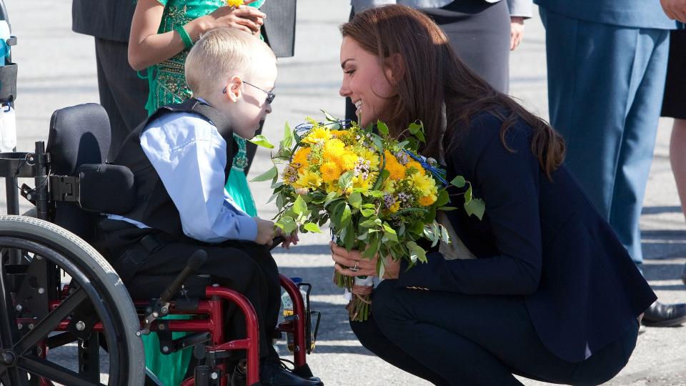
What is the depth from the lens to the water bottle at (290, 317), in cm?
569.1
